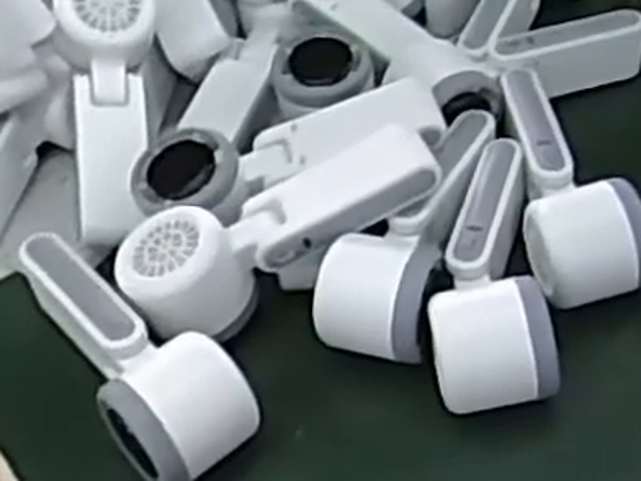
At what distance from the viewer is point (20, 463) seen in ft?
1.85

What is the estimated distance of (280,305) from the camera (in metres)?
0.60

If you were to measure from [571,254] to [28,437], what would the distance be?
10.95 inches

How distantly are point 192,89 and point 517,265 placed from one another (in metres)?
0.24

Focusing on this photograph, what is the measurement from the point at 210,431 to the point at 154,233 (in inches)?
4.44

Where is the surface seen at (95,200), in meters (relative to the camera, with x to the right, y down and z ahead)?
(-0.122, -0.022, 0.641)

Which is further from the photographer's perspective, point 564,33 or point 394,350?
point 564,33

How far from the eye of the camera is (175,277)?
566mm

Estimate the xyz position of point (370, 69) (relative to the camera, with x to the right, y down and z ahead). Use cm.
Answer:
(2.9, -10.0, 66.4)

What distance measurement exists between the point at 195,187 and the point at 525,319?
195 mm

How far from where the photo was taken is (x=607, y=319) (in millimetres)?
580

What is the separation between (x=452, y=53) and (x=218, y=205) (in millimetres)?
172

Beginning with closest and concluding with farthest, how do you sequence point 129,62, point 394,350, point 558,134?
point 394,350 → point 558,134 → point 129,62

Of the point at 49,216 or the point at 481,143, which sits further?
the point at 49,216

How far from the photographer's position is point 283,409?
0.56 m

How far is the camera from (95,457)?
0.56 metres

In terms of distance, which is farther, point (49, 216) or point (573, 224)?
point (49, 216)

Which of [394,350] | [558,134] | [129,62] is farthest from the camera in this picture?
[129,62]

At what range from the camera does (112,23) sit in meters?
0.66

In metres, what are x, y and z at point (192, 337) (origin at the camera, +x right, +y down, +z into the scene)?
(-0.059, 0.045, 0.540)

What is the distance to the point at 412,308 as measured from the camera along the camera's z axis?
539 millimetres

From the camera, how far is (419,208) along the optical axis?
1.914ft
